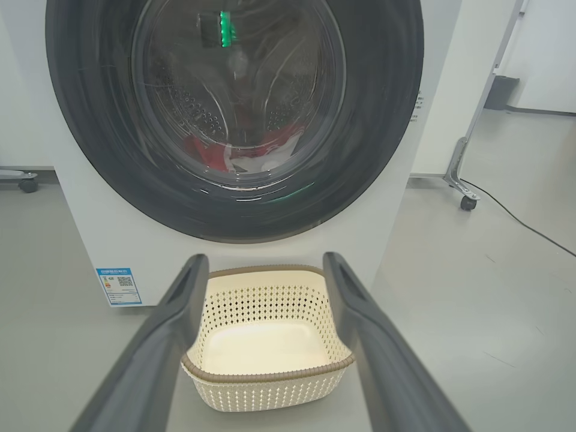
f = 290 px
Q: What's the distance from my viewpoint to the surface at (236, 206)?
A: I'd say 17.8in.
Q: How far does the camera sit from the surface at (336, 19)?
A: Depth: 14.2in.
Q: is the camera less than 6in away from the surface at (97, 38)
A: no
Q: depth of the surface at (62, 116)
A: Somewhere near 13.9in.
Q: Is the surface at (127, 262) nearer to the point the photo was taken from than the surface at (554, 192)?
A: yes
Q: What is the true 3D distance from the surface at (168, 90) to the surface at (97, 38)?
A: I get 4.1in.
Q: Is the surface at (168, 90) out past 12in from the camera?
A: yes
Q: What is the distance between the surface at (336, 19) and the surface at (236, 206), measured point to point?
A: 10.8in or so.
